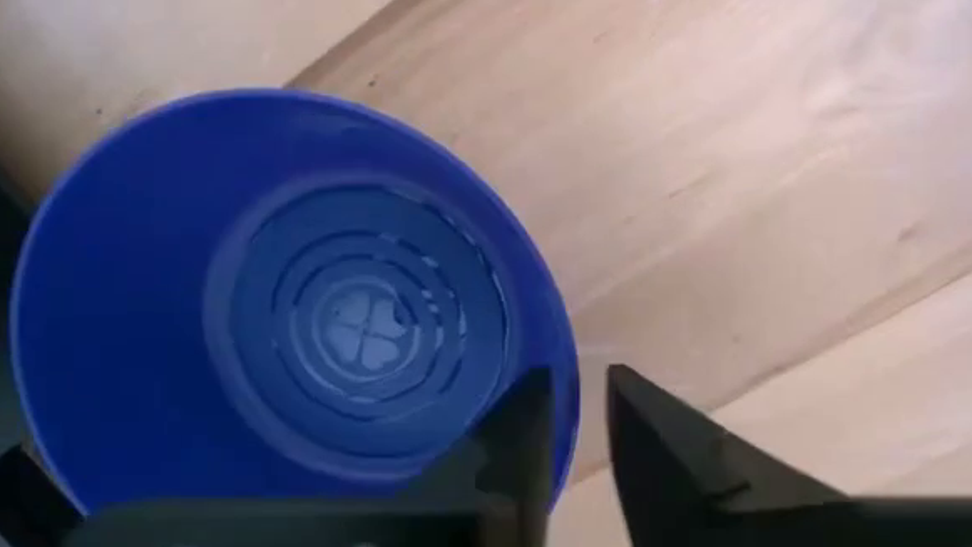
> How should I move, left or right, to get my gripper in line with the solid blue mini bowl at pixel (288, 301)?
left
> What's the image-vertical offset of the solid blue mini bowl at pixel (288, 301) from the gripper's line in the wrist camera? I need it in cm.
up 0.7
